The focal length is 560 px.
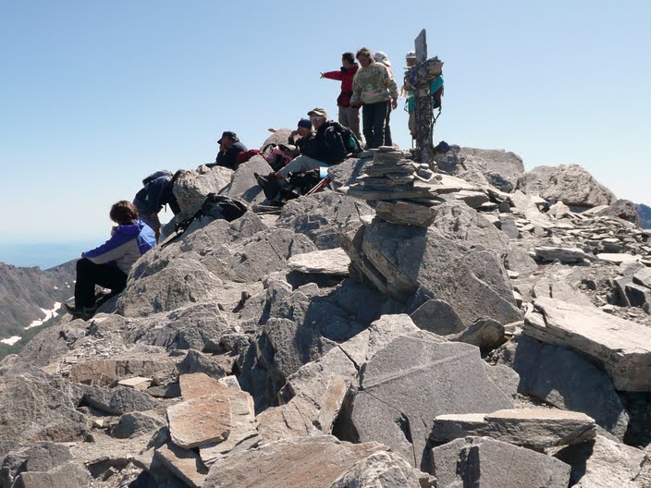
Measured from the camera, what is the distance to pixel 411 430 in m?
4.28

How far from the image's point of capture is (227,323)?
728 centimetres

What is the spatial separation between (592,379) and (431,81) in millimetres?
9830

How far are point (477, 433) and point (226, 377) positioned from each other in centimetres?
303

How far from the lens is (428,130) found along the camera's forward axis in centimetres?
1376

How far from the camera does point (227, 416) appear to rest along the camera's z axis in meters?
4.48

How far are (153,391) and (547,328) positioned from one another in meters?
4.12

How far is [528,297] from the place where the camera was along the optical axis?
271 inches

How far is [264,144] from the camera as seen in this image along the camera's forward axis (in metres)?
17.8

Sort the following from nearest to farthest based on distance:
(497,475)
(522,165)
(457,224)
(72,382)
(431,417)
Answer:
(497,475)
(431,417)
(72,382)
(457,224)
(522,165)

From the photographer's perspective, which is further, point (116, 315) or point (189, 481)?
point (116, 315)

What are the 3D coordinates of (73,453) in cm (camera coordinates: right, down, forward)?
(-222, 186, 523)

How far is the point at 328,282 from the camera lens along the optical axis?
309 inches

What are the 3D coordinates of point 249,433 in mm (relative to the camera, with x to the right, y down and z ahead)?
(-571, 1431, 4339)

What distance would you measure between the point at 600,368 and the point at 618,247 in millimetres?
5014

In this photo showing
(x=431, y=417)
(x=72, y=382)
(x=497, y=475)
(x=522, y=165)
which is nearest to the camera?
(x=497, y=475)

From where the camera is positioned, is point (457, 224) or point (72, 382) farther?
point (457, 224)

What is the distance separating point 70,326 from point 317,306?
414 cm

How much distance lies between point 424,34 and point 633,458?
10.8 m

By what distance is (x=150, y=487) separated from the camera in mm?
4295

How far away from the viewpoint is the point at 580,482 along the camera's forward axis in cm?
362

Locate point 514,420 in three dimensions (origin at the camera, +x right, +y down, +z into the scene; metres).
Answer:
(1.33, 1.25, 3.86)

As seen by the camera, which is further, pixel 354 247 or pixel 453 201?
pixel 453 201
